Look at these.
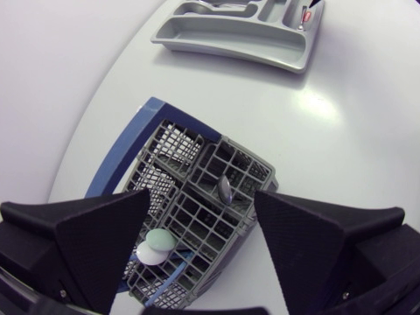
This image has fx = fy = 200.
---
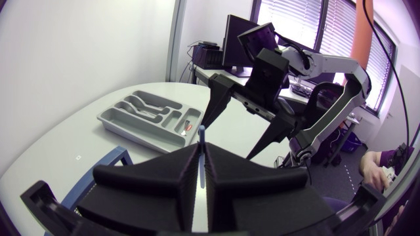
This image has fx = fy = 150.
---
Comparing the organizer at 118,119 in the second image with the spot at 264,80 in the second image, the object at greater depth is the organizer at 118,119 in the second image.
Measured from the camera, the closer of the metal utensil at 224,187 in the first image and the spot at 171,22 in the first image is the metal utensil at 224,187 in the first image.
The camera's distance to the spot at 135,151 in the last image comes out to 43 cm.
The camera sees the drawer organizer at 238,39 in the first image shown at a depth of 37 cm.
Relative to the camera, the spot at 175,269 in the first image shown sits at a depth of 17 cm.
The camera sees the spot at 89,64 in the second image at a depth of 55 cm.
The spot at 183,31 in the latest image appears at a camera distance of 135 cm.
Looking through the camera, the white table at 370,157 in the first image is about 22 cm away.
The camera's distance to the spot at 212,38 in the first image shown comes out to 40 cm.
